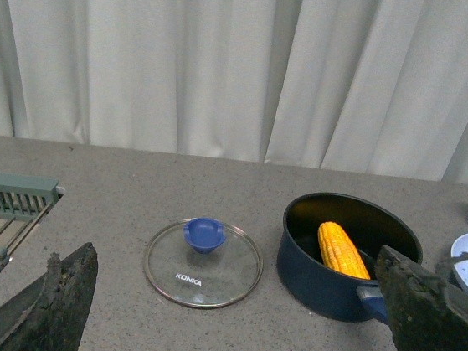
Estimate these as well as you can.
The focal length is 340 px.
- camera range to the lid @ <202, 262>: 47.8 cm
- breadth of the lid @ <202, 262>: 16.6 cm
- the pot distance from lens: 38.1 cm
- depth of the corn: 41.8 cm
